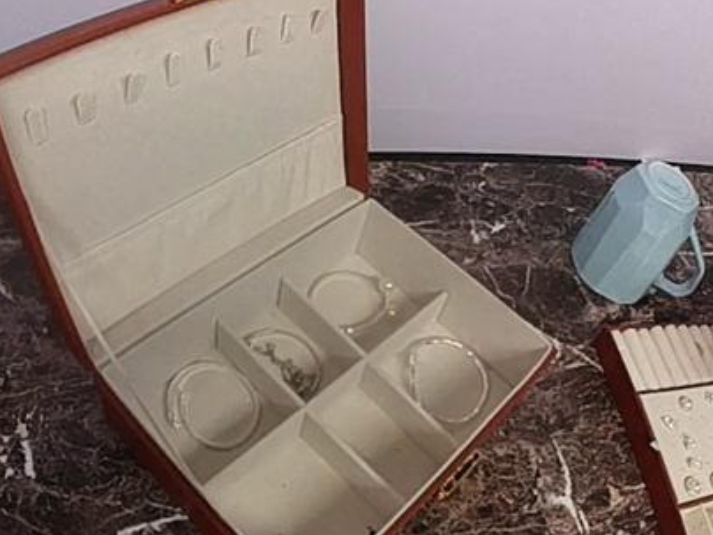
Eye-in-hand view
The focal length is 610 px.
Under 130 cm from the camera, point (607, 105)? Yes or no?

yes

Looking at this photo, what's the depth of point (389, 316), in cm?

43.3 cm

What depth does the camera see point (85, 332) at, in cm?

30.8 cm

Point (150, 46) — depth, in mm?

271 mm

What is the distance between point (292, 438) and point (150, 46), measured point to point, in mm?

237 mm

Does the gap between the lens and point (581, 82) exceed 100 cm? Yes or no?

no

